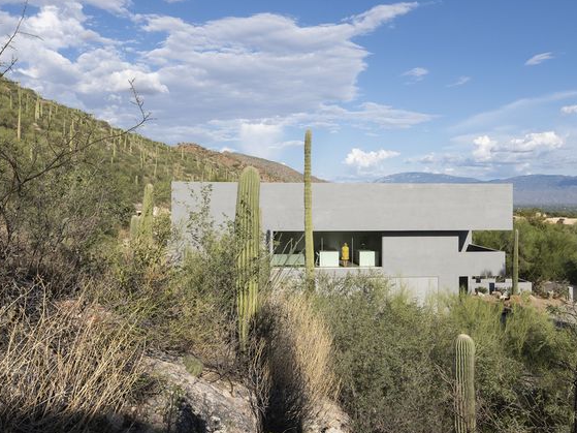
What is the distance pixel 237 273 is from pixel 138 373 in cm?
280

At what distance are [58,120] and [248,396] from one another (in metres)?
26.4

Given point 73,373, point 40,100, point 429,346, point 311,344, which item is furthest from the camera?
point 40,100

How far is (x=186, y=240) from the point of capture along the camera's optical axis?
779 centimetres

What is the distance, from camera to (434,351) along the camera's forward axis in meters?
9.28

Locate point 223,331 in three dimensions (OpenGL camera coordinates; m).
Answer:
(-0.73, -1.32, -6.32)

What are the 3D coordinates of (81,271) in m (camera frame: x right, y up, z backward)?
(-1.94, -0.51, -5.28)

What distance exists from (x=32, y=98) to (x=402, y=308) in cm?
3061

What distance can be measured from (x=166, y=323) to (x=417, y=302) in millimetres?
9520

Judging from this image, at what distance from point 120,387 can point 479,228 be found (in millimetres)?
15902

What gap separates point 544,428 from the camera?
784cm

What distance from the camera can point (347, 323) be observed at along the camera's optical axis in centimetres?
889

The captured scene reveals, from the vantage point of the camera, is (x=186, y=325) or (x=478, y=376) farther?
(x=478, y=376)

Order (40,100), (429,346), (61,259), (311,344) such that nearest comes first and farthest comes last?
(61,259), (311,344), (429,346), (40,100)

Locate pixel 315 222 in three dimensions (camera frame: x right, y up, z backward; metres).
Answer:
(0.92, -0.20, -17.40)

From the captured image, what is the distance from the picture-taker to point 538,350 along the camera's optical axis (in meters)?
10.4

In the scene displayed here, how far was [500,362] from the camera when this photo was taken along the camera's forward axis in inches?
343

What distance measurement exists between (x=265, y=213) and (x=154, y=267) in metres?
11.5

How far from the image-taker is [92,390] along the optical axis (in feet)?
12.0

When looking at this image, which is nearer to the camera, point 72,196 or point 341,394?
point 72,196

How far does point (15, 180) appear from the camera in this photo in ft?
16.1

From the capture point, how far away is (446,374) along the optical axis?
27.6 feet

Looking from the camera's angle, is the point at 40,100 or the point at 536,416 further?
the point at 40,100
